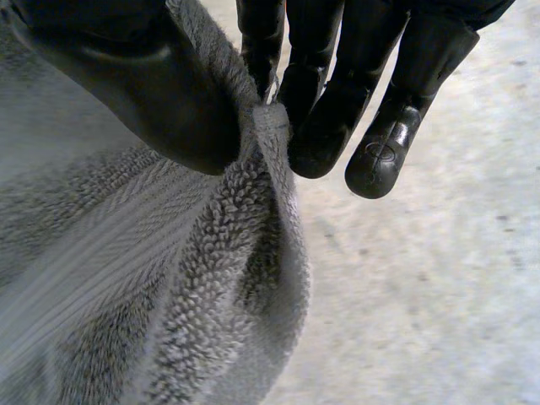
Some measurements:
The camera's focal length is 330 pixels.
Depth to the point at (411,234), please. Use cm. 56.9 centimetres
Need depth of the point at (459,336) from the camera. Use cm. 54.2 centimetres
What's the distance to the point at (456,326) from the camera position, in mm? 544 millimetres
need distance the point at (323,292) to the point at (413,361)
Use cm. 18.1 centimetres
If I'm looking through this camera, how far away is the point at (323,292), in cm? 54.0 centimetres
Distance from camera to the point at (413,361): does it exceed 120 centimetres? Nope
